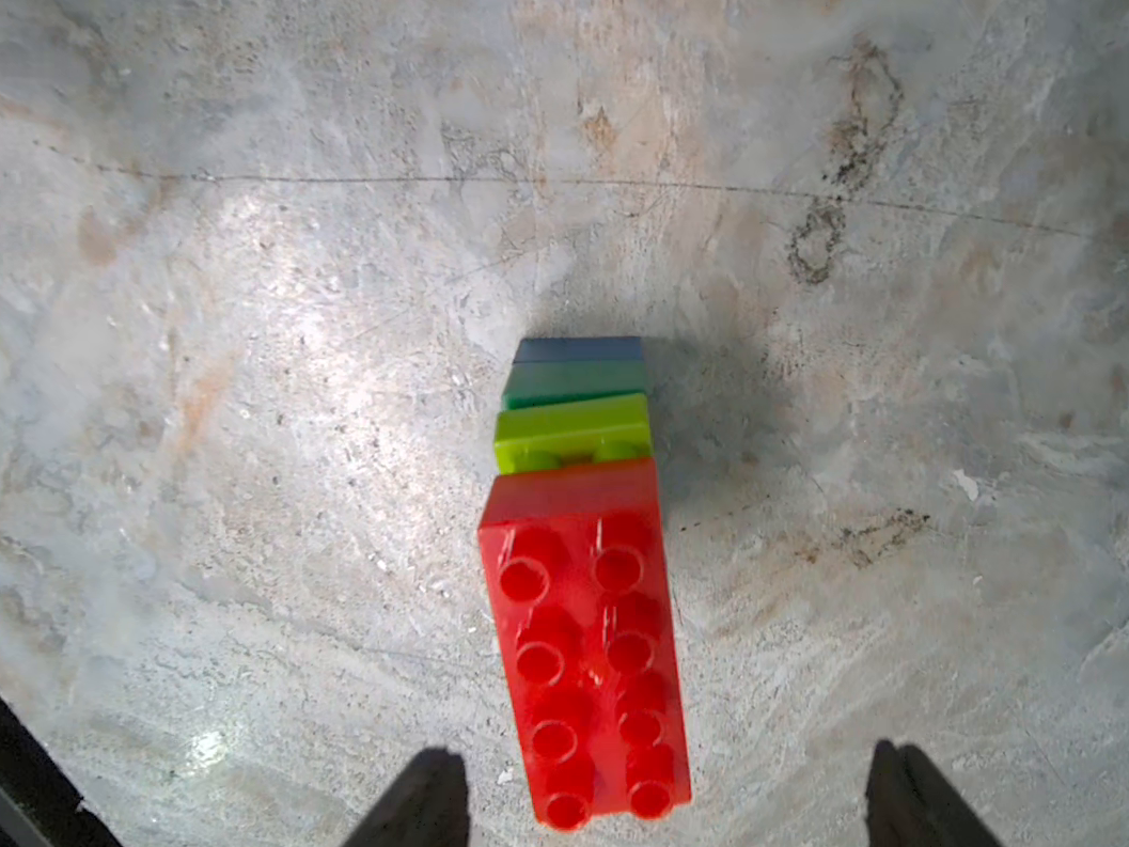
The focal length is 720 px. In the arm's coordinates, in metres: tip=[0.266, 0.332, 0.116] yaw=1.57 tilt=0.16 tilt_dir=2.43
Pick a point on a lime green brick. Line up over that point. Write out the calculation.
Lime green brick: at (596, 430)
Going straight down, the gripper lands at: (630, 610)
Gap right in the image ≈ -0.005 m
Gap up in the image ≈ 0.022 m
Image right, in the arm's axes = (cos(yaw), sin(yaw)) = (cos(1.57), sin(1.57)) = (0.001, 1.000)
Image up, in the arm's axes = (-sin(yaw), cos(yaw)) = (-1.000, 0.001)
Move = gap right × image right + gap up × image up = -0.005 × (0.001, 1.000) + 0.022 × (-1.000, 0.001) = (-0.022, -0.005) m
Target = tip + move = (0.266, 0.332) + (-0.022, -0.005) = (0.244, 0.327) m
Distance to move = √((-0.022)² + (-0.005)²) = 0.023 m
Already lined up (within 0.02 m)? 0.023 ≥ 0.02, so no
